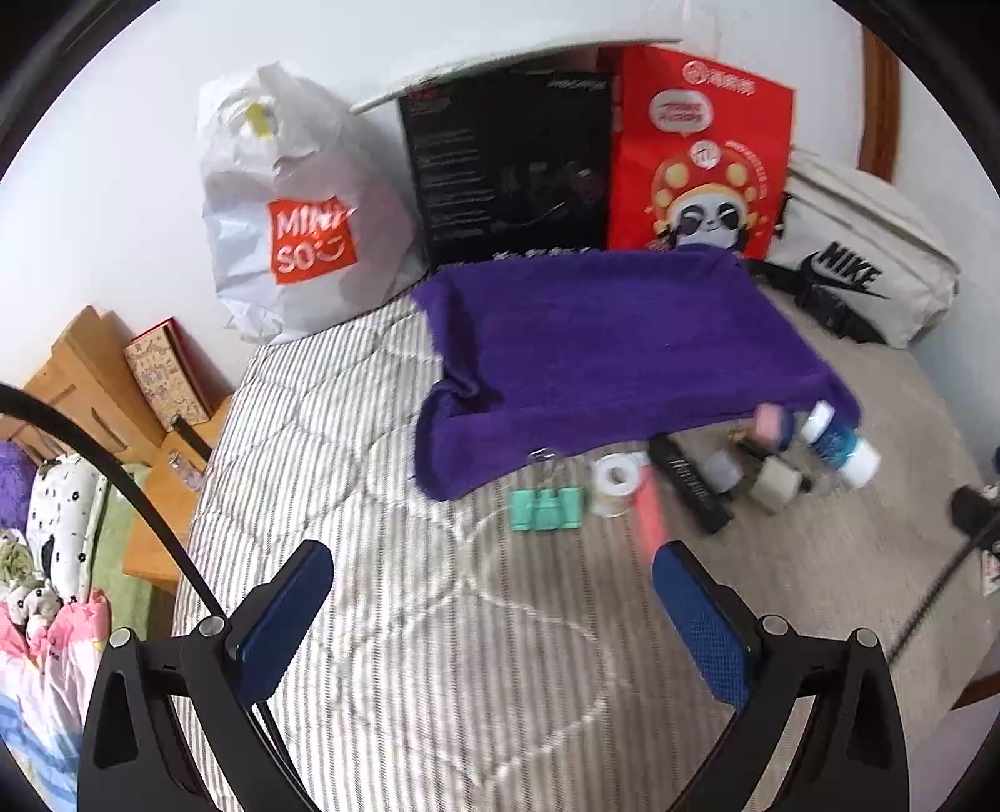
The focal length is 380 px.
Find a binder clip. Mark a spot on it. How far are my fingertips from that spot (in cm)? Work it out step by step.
Where the fingertips would meet: pixel (493, 532), depth: about 13.1 cm
Binder clip: pixel (539, 508), depth: about 23.2 cm
Ahead = object depth - fingertip depth = 23.2 - 13.1 = 10.1 cm
Right of the fingertips: about 2.8 cm
Down from the fingertips: about 1.2 cm
Straight-line distance = sqrt(ahead^2 + right^2 + down^2) = sqrt(10.1^2 + 2.8^2 + 1.2^2) = 10.5 cm
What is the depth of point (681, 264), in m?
0.360
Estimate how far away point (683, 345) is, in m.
0.313
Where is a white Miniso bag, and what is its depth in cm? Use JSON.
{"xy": [310, 235], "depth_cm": 29.0}
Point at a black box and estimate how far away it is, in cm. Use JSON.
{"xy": [508, 150], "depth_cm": 30.9}
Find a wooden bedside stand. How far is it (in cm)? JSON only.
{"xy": [172, 497], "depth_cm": 54.3}
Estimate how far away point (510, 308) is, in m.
0.365
